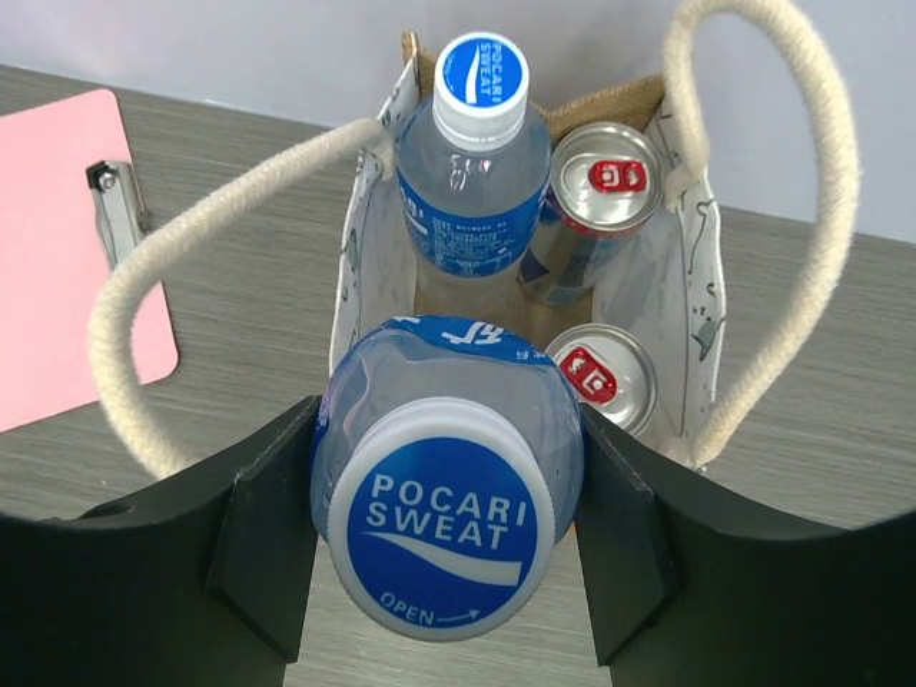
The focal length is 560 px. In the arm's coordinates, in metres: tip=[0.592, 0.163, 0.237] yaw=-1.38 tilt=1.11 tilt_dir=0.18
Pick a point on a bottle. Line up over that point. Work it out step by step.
Bottle: at (447, 444)
Spot straight below the gripper: (449, 410)
Offset right in the picture ≈ 0.000 m
Offset up in the picture ≈ -0.012 m
Picture right, in the arm's axes = (cos(yaw), sin(yaw)) = (cos(-1.38), sin(-1.38)) = (0.190, -0.982)
Picture up, in the arm's axes = (-sin(yaw), cos(yaw)) = (0.982, 0.190)
Move = offset right · picture right + offset up · picture up = 0.000 · (0.190, -0.982) + (-0.012) · (0.982, 0.190) = (-0.012, -0.002) m
Goal = tip + move = (0.592, 0.163) + (-0.012, -0.002) = (0.580, 0.161) m
Distance to move = √((-0.012)² + (-0.002)²) = 0.012 m
Lined up before the move (within 0.02 m)? 0.012 < 0.02, so yes
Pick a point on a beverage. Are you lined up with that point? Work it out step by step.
Beverage: at (606, 172)
Spot straight below the gripper: (449, 410)
Offset right in the picture ≈ 0.068 m
Offset up in the picture ≈ 0.112 m
Picture right, in the arm's axes = (cos(yaw), sin(yaw)) = (cos(-1.38), sin(-1.38)) = (0.190, -0.982)
Picture up, in the arm's axes = (-sin(yaw), cos(yaw)) = (0.982, 0.190)
Move = offset right · picture right + offset up · picture up = 0.068 · (0.190, -0.982) + 0.112 · (0.982, 0.190) = (0.123, -0.045) m
Goal = tip + move = (0.592, 0.163) + (0.123, -0.045) = (0.715, 0.118) m
Distance to move = √(0.123² + (-0.045)²) = 0.131 m
Lined up (within 0.02 m)? 0.131 ≥ 0.02, so no
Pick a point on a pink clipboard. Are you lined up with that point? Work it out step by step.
Pink clipboard: at (52, 254)
Spot straight below the gripper: (449, 410)
Offset right in the picture ≈ -0.266 m
Offset up in the picture ≈ 0.126 m
Picture right, in the arm's axes = (cos(yaw), sin(yaw)) = (cos(-1.38), sin(-1.38)) = (0.190, -0.982)
Picture up, in the arm's axes = (-sin(yaw), cos(yaw)) = (0.982, 0.190)
Move = offset right · picture right + offset up · picture up = -0.266 · (0.190, -0.982) + 0.126 · (0.982, 0.190) = (0.073, 0.285) m
Goal = tip + move = (0.592, 0.163) + (0.073, 0.285) = (0.665, 0.448) m
Distance to move = √(0.073² + 0.285²) = 0.294 m
Lined up (within 0.02 m)? 0.294 ≥ 0.02, so no
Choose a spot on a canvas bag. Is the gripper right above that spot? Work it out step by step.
Canvas bag: at (663, 292)
Spot straight below the gripper: (449, 410)
Offset right in the picture ≈ 0.100 m
Offset up in the picture ≈ 0.067 m
Picture right, in the arm's axes = (cos(yaw), sin(yaw)) = (cos(-1.38), sin(-1.38)) = (0.190, -0.982)
Picture up, in the arm's axes = (-sin(yaw), cos(yaw)) = (0.982, 0.190)
Move = offset right · picture right + offset up · picture up = 0.100 · (0.190, -0.982) + 0.067 · (0.982, 0.190) = (0.085, -0.085) m
Goal = tip + move = (0.592, 0.163) + (0.085, -0.085) = (0.677, 0.078) m
Distance to move = √(0.085² + (-0.085)²) = 0.120 m
Lined up (within 0.02 m)? 0.120 ≥ 0.02, so no
